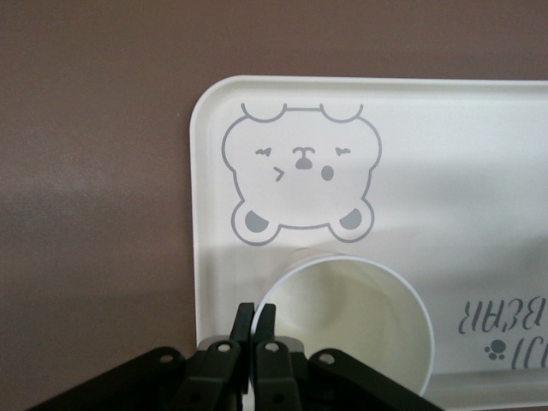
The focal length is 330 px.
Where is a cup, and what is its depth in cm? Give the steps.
Location: (360, 317)
Edge pixels: (273, 287), (434, 341)
Size in the image = √((434 − 273)² + (341 − 287)²) = 170 px
Actual size ≈ 9.7 cm
Distance from the camera = focal length × actual size / size in the image = 330 × 9.7 / 170 = 18.8 cm
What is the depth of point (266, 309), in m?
0.15
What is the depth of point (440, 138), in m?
0.22
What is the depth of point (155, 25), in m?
0.20
